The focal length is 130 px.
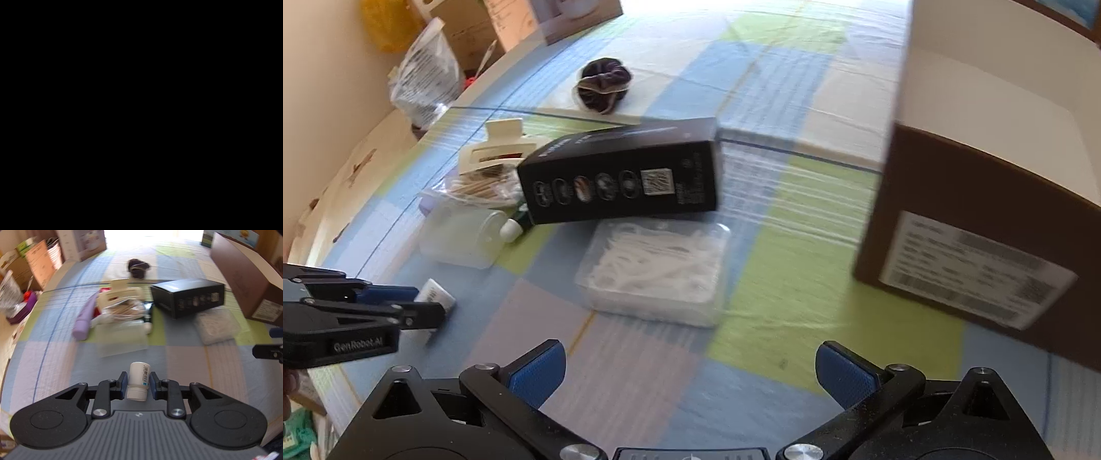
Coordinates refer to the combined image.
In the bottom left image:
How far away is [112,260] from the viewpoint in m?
0.36

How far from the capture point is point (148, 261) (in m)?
0.34

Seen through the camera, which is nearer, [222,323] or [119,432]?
[119,432]

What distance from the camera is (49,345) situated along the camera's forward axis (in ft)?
0.69

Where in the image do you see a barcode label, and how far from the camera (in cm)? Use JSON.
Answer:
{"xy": [145, 375], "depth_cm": 14.2}

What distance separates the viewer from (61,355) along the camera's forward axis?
0.651ft

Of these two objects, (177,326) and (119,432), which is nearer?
(119,432)

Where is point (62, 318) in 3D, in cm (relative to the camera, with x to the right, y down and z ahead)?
(-16.4, -5.3, 24.4)

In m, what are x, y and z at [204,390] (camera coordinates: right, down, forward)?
(0.047, 0.035, 0.083)

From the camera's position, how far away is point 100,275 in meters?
0.31

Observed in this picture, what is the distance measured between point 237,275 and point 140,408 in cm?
37.9

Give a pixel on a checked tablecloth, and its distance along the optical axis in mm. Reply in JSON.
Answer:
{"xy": [53, 357], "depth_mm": 196}

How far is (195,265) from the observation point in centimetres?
34.2

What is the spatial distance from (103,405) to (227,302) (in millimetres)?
336

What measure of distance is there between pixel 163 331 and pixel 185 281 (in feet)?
0.33

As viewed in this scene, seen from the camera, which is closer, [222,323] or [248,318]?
[222,323]

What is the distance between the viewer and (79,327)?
0.19 m

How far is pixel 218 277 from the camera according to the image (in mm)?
311

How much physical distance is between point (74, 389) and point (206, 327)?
20.0 centimetres
